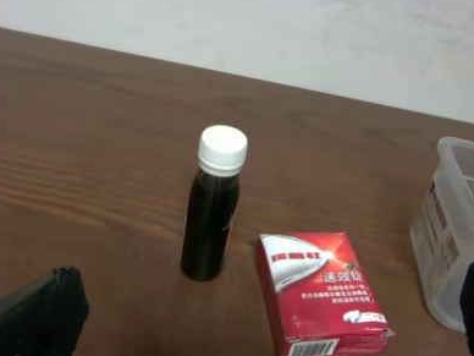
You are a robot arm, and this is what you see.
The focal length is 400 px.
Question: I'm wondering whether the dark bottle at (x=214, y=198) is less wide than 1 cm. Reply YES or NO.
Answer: NO.

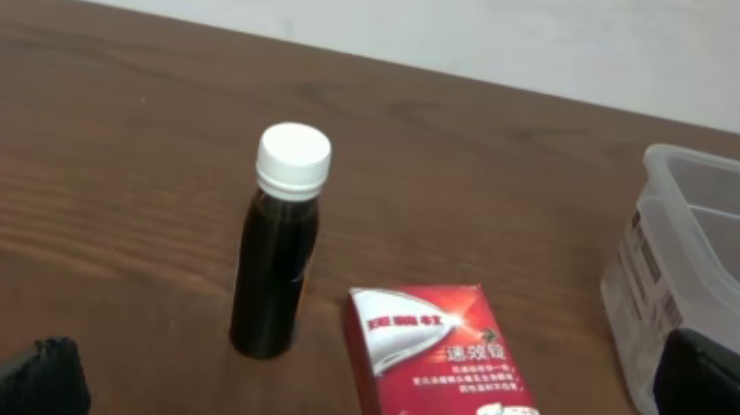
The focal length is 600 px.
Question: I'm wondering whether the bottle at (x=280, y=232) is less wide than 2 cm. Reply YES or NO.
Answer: NO.

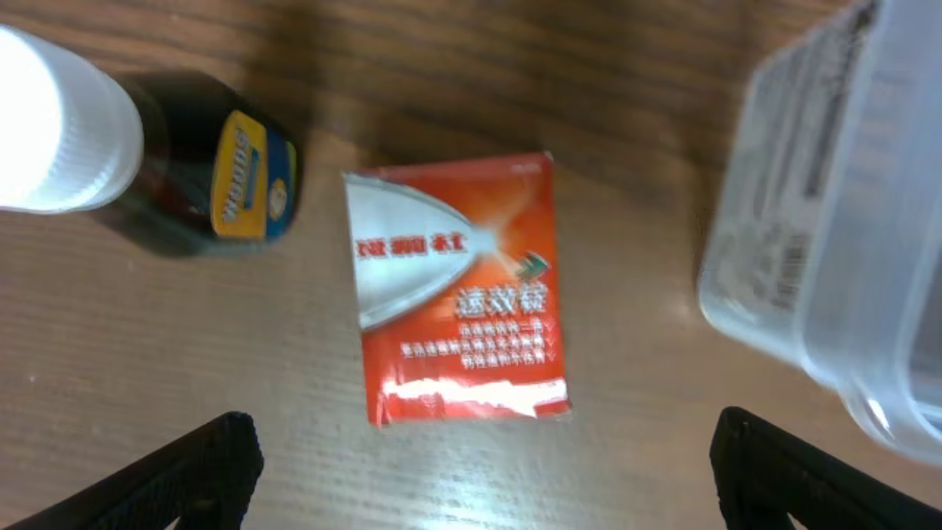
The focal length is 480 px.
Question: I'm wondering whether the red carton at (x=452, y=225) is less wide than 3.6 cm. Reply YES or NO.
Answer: NO.

